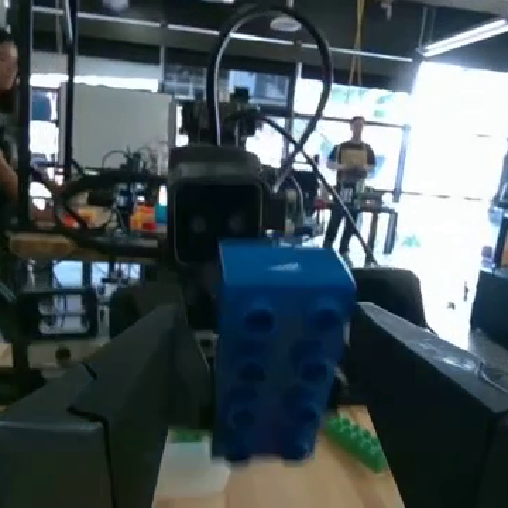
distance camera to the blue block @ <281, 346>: 11 cm
